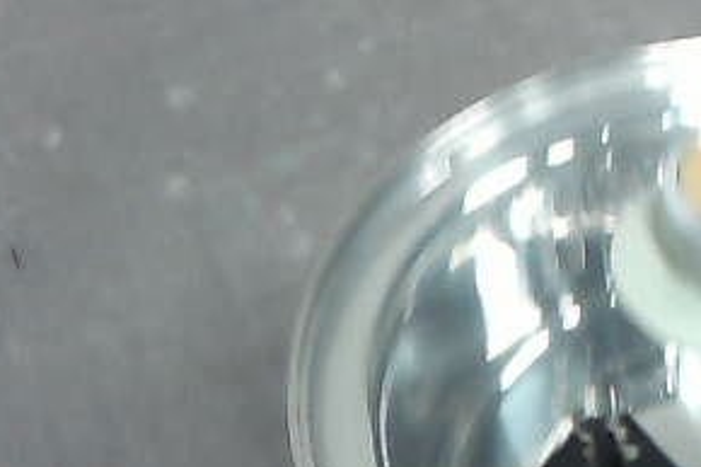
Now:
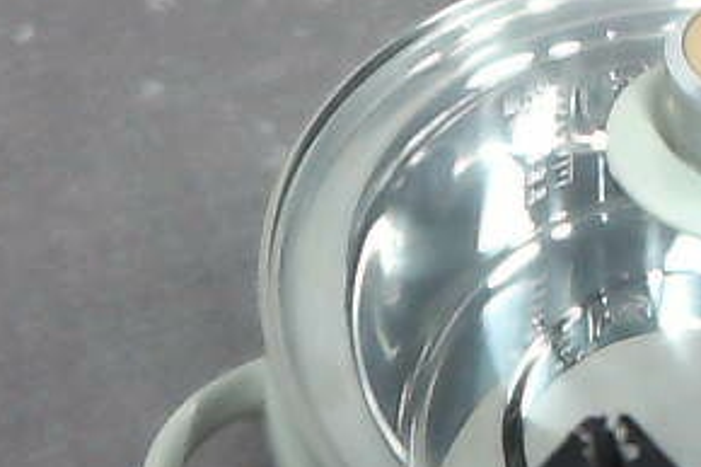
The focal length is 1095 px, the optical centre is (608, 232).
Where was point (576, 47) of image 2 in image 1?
[575, 146]
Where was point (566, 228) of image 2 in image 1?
[577, 311]
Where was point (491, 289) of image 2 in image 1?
[509, 380]
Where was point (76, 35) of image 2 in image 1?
[101, 135]
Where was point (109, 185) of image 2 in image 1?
[141, 284]
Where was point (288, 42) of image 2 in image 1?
[305, 129]
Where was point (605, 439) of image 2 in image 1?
on the gripper
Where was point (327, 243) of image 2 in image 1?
[351, 362]
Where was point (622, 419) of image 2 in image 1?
on the gripper
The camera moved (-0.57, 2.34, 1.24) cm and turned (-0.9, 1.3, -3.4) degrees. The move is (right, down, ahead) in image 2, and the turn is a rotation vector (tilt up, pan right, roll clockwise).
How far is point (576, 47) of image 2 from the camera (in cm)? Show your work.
Same point in image 1: (575, 146)
Lens distortion: small
Without the rotation = (575, 146) rotated by (0.9, -1.3, 3.4) degrees = (556, 126)
Disparity in y = 126 - 47 = 79 px
Pixels from centre = 126 - 232 = -106 px
Depth = (focal length × move down - pixels from centre × move ahead) / disparity = (1095 × 2.34 - (-106) × 1.24) / 79 = (2562.3 - (-131.44)) / 79 = 2693.74 / 79 = 34.1 cm
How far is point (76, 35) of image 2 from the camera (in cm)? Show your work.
Same point in image 1: (101, 135)
Lens distortion: small
Without the rotation = (101, 135) rotated by (0.9, -1.3, 3.4) degrees = (77, 85)
Disparity in y = 85 - 35 = 50 px
Pixels from centre = 85 - 232 = -147 px
Depth = (focal length × move down - pixels from centre × move ahead) / disparity = (1095 × 2.34 - (-147) × 1.24) / 50 = (2562.3 - (-182.28)) / 50 = 2744.58 / 50 = 54.9 cm
